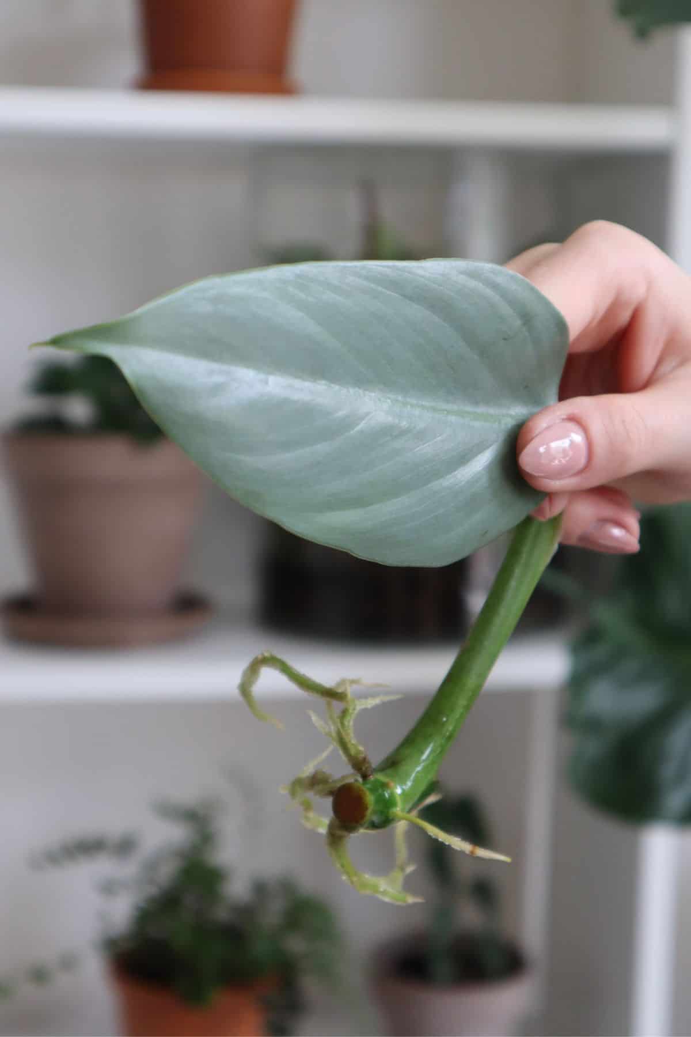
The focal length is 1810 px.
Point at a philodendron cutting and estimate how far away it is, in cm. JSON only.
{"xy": [365, 461], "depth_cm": 32.7}
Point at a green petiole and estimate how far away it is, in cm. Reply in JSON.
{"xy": [427, 734], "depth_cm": 33.2}
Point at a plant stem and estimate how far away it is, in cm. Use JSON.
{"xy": [462, 675], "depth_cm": 34.2}
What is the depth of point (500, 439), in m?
0.351
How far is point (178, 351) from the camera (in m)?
0.294
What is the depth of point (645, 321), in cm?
49.5
